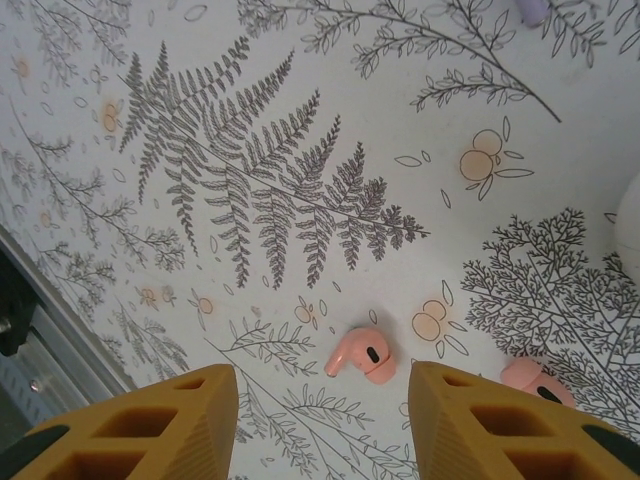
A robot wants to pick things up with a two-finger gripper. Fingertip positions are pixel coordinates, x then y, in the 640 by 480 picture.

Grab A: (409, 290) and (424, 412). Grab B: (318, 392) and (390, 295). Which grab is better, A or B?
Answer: B

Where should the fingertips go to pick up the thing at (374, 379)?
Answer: [[317, 385], [398, 311]]

